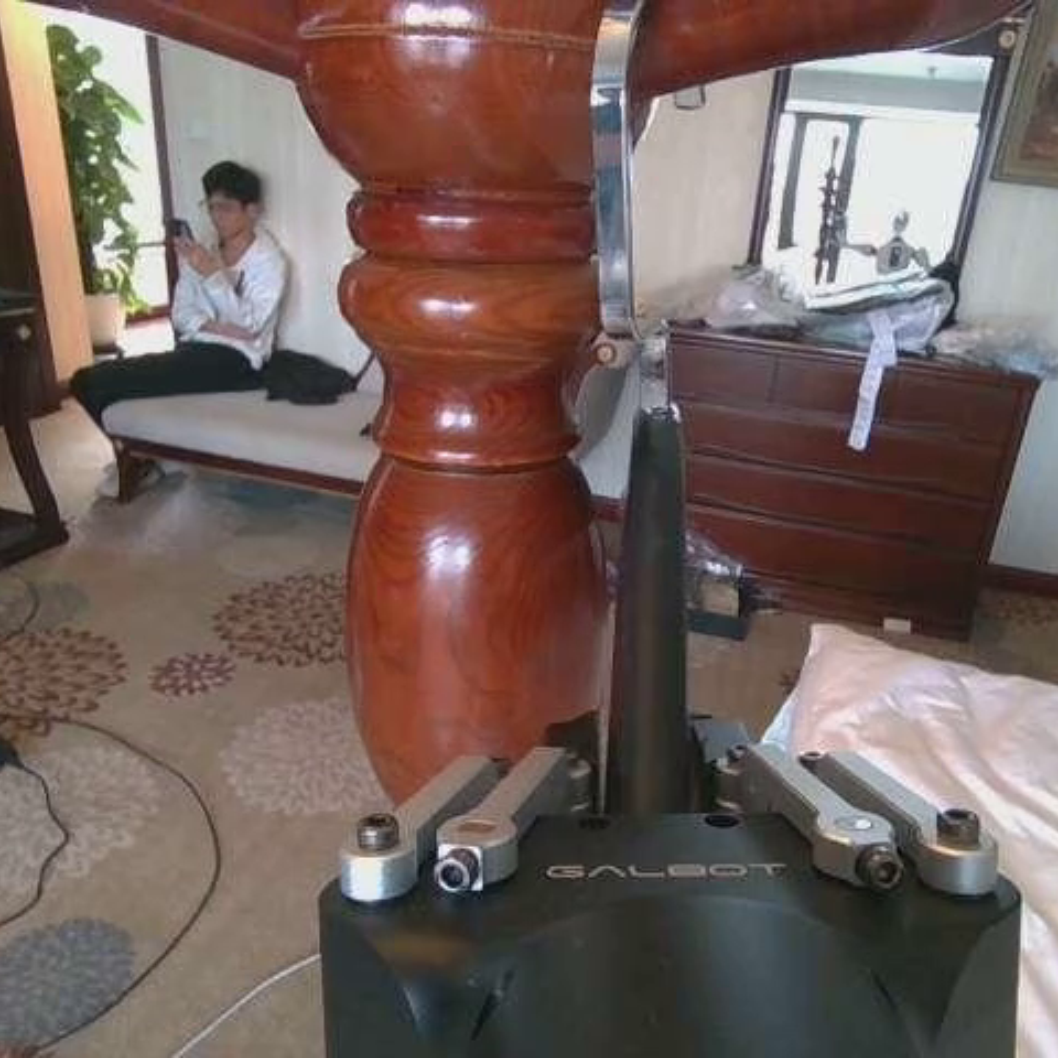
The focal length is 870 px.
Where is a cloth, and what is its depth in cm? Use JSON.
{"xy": [239, 296], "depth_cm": 340.1}
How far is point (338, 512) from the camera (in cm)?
336.1
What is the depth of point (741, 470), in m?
2.88
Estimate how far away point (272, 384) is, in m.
3.42
